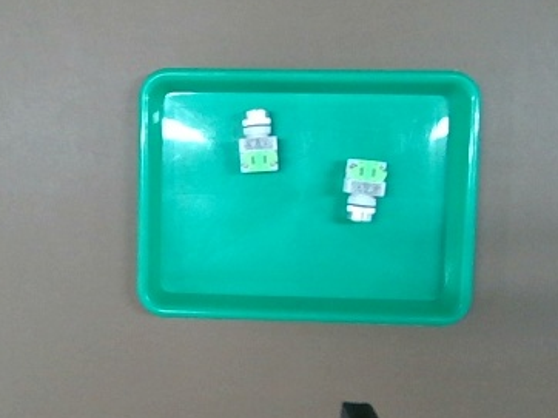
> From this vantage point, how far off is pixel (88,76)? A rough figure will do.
Roughly 61 cm from the viewpoint.
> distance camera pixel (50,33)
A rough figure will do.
I'd say 60 cm.
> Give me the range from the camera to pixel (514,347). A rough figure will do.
Estimated at 66 cm.
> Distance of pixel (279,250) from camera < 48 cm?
no
